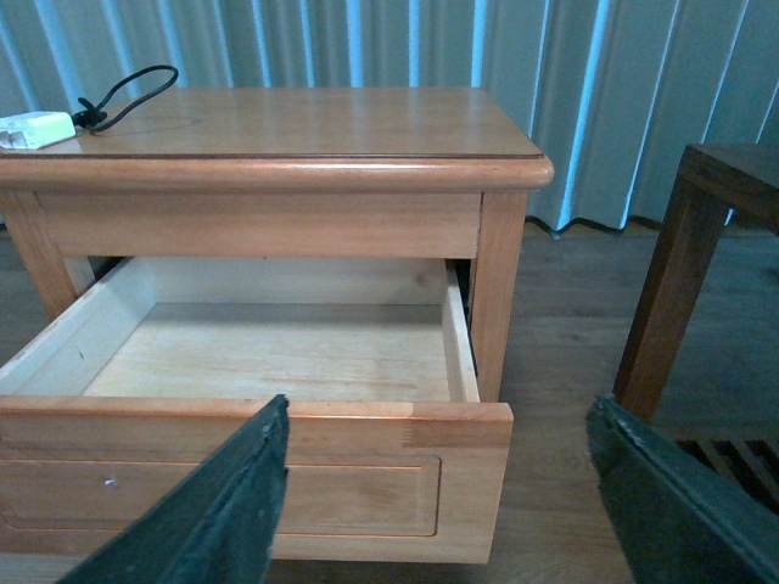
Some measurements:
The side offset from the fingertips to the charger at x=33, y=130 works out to 29.9 cm left.
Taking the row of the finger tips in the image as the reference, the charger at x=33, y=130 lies above it.
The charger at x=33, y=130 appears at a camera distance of 39.0 cm.
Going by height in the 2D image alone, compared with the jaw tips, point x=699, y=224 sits higher.
